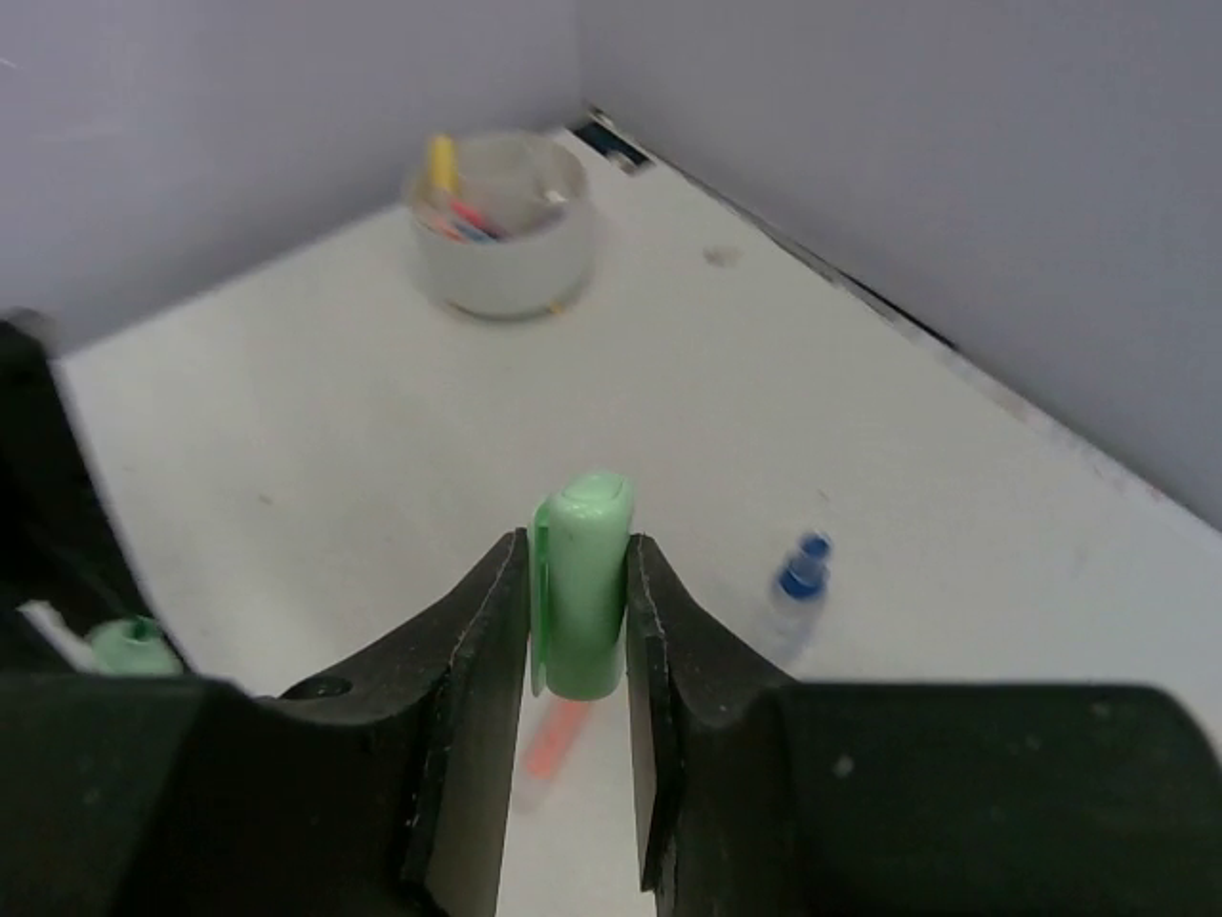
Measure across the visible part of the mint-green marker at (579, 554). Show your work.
True span ≈ 4.4 cm
Endpoints: (569, 697), (585, 476)
Span in the image = √((585 − 569)² + (697 − 476)²) = 222 px
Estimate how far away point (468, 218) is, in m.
0.573
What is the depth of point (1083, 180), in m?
0.473
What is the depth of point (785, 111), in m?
0.640
